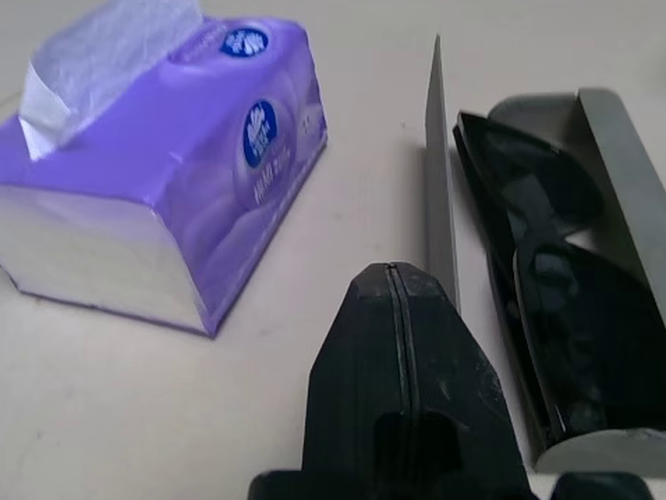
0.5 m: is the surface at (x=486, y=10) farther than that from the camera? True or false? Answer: false
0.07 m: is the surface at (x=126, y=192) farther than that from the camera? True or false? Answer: true
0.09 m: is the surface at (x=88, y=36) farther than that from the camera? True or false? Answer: true
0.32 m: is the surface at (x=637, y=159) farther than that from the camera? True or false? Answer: false
